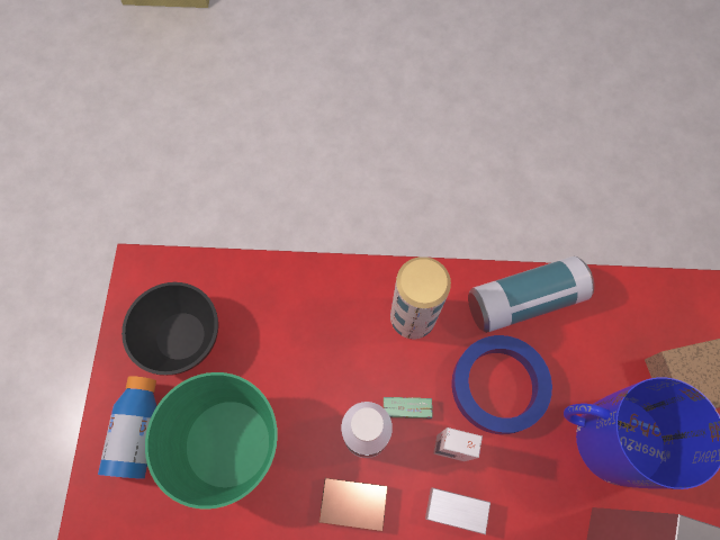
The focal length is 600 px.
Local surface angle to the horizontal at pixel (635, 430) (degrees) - 0 deg
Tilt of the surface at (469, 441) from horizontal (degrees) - 0 deg
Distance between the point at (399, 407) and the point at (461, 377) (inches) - 3.0 inches
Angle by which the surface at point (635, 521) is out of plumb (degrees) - 0 deg
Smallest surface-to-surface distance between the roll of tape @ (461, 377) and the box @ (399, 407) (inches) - 1.0 inches
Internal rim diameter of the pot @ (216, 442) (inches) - 4.8 inches
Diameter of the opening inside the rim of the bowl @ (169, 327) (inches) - 3.8 inches
